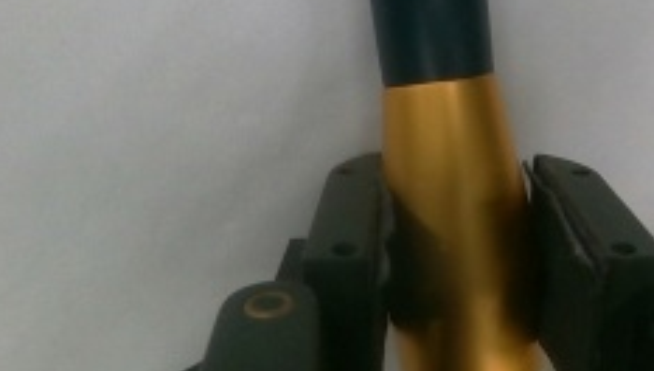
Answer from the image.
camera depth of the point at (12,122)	10 cm
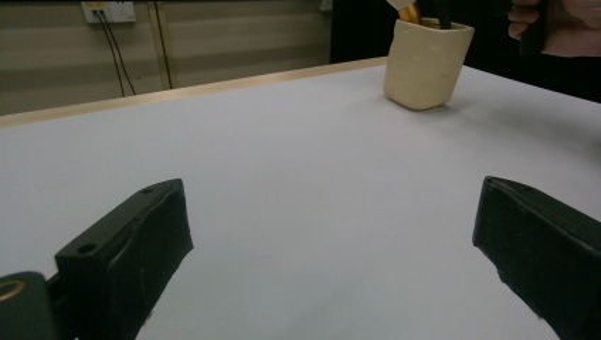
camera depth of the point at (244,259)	21 cm
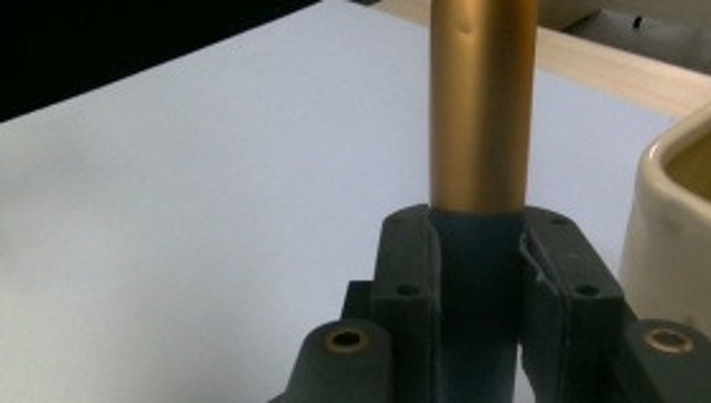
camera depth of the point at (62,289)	30 cm
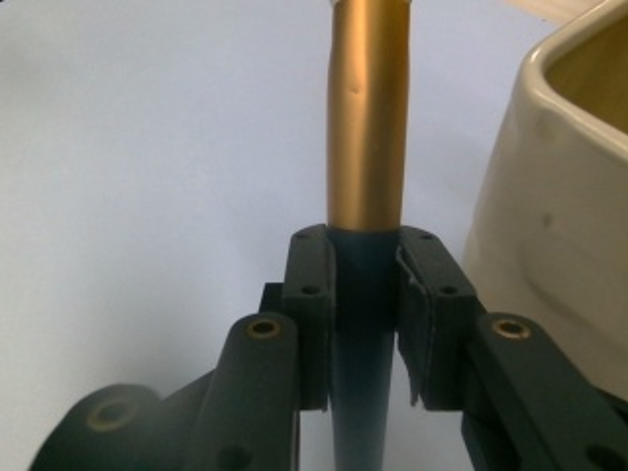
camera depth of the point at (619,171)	9 cm
